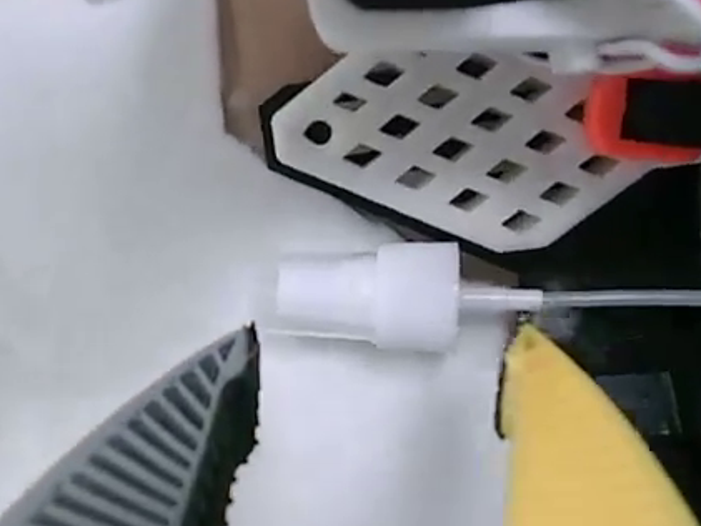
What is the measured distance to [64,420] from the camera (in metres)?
0.185

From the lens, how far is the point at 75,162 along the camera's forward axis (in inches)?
6.91

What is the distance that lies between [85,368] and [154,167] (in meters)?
0.052

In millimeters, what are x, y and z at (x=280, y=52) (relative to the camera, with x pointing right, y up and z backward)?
(-16, 47, -167)

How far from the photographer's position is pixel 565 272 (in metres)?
0.164

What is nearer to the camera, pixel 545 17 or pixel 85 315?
pixel 545 17

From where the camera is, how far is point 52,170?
0.176 metres

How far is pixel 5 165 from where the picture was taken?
176 millimetres

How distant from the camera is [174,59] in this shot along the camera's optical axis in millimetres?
171

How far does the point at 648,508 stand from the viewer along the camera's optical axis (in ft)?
0.298

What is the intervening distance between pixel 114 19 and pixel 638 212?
12.4 cm

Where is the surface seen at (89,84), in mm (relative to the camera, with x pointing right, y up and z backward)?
(-61, 42, -173)

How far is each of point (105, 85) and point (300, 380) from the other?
84mm

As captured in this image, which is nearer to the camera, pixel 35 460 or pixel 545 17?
pixel 545 17

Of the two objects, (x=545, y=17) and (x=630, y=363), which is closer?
(x=545, y=17)

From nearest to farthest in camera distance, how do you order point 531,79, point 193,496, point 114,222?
1. point 193,496
2. point 531,79
3. point 114,222

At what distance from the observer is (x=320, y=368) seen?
0.181 meters

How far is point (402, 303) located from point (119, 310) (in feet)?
0.229

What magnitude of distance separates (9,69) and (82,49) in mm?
18

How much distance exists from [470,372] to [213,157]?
0.258 feet

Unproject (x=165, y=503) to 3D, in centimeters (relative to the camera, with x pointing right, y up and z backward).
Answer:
(-2.3, -3.0, -9.4)

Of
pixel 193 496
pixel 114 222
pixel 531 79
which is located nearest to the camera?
pixel 193 496

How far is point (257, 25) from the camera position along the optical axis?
0.167 m
